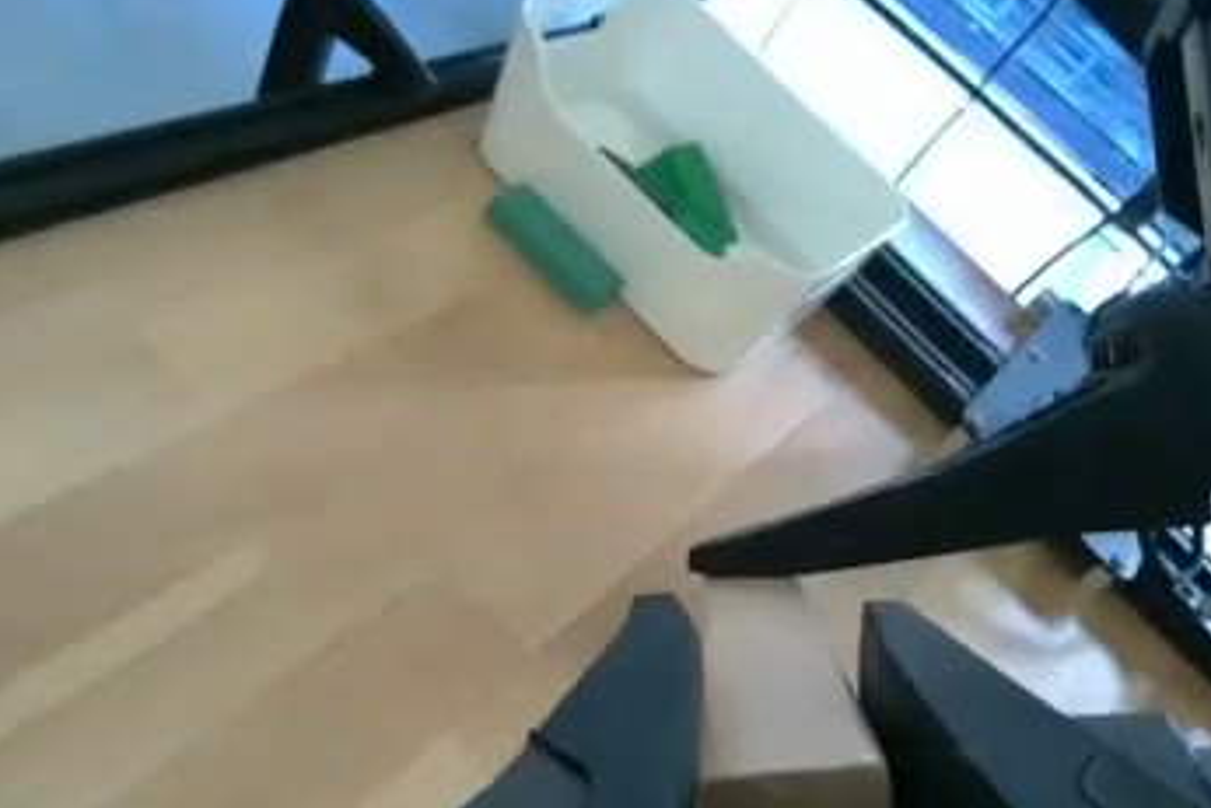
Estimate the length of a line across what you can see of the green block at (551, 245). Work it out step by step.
Actual size ≈ 7.7 cm
Edge pixels: (499, 193), (608, 302)
Size in pixels = √((608 - 499)² + (302 - 193)²) = 154 px
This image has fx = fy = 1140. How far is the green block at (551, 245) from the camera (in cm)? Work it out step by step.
Depth = focal length × actual size / size in pixels = 1140 × 7.7 / 154 = 57.0 cm
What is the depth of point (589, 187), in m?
0.56
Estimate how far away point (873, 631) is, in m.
0.10
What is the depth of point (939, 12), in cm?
220.1
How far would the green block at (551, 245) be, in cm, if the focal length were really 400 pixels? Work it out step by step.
Depth = focal length × actual size / size in pixels = 400 × 7.7 / 154 = 20.0 cm
